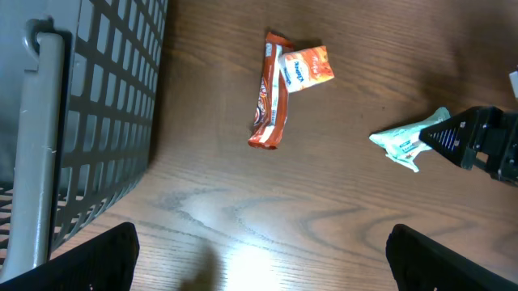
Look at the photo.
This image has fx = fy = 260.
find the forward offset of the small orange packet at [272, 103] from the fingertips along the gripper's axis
29.4 centimeters

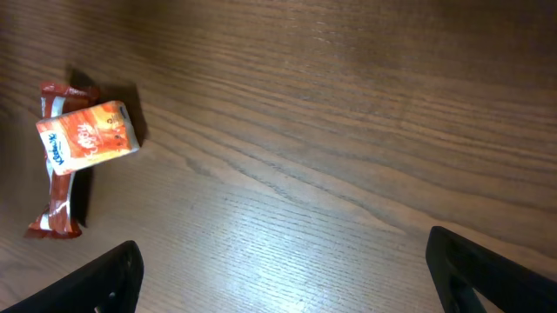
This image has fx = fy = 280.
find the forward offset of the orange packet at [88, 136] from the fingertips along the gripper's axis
16.7 centimeters

